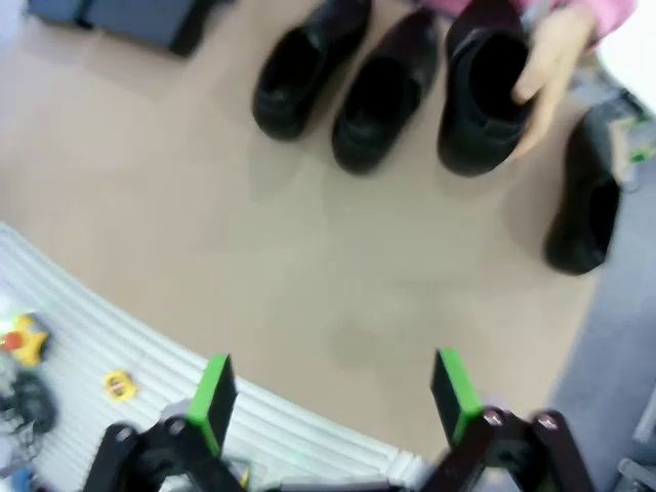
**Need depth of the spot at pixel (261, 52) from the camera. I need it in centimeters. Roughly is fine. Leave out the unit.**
48

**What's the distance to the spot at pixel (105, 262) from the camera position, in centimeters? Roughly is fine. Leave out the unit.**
47

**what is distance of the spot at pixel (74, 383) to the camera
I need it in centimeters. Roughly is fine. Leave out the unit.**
60

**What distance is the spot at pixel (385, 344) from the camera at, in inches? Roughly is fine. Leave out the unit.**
18

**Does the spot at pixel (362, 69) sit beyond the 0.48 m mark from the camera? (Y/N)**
N

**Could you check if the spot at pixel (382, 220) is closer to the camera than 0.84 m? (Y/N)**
Y

